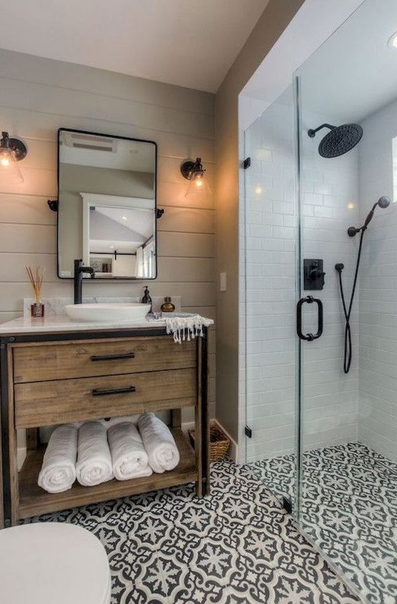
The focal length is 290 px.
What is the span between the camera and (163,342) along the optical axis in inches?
57.7

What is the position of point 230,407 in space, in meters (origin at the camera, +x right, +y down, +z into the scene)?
(0.21, 0.70, 1.97)

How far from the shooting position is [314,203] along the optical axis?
1.86 m

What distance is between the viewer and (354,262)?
6.36 feet

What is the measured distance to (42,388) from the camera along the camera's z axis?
1.30 meters

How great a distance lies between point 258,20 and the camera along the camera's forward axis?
1570 millimetres

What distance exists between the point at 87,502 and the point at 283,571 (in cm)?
90

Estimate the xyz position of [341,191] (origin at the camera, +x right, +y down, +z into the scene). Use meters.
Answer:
(0.94, -0.73, 1.92)

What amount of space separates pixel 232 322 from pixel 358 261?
92 centimetres

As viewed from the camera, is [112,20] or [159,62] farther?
[159,62]

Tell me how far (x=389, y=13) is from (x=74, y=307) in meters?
1.99

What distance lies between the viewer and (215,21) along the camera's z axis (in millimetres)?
1587

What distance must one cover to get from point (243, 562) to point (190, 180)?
2.13 m

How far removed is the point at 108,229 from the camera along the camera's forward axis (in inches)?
75.5

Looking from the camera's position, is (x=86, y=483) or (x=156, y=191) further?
(x=156, y=191)

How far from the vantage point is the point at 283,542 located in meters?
1.29

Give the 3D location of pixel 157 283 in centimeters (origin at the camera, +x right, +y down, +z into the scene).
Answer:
(-29, -13, 205)

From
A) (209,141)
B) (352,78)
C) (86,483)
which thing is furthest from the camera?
(209,141)

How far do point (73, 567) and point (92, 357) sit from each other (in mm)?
748

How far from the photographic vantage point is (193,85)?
6.77 feet

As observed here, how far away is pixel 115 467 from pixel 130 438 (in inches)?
6.5

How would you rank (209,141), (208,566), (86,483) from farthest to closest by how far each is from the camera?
(209,141) > (86,483) > (208,566)

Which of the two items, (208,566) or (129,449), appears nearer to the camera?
(208,566)
